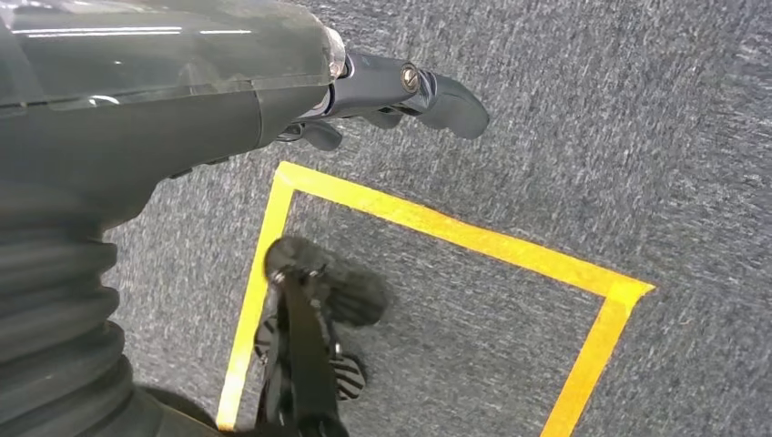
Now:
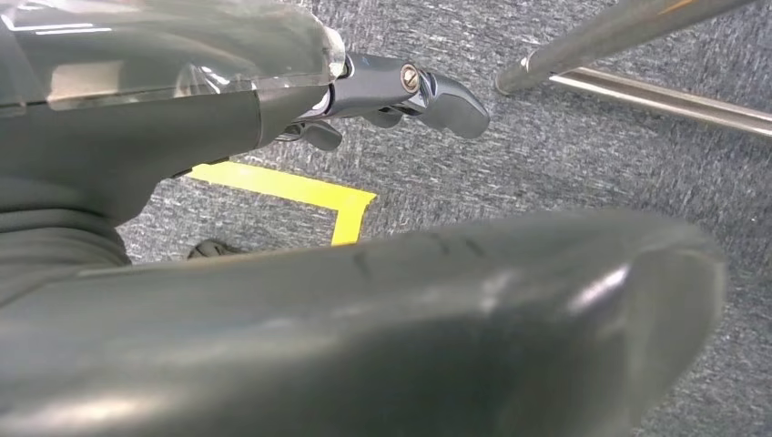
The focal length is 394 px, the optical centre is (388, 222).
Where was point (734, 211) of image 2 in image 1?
out of view
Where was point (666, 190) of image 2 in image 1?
out of view
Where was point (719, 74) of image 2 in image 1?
out of view
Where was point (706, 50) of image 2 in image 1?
out of view
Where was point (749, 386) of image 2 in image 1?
out of view
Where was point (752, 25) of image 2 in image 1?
out of view
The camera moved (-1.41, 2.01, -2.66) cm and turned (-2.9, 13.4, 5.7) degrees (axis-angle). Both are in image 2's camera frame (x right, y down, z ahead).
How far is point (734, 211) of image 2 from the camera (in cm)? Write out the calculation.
In image 1: out of view, so can't triangulate
Depth by eye ≈ 54.6 cm
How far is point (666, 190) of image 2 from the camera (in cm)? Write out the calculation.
In image 1: out of view, so can't triangulate
Depth by eye ≈ 52.9 cm
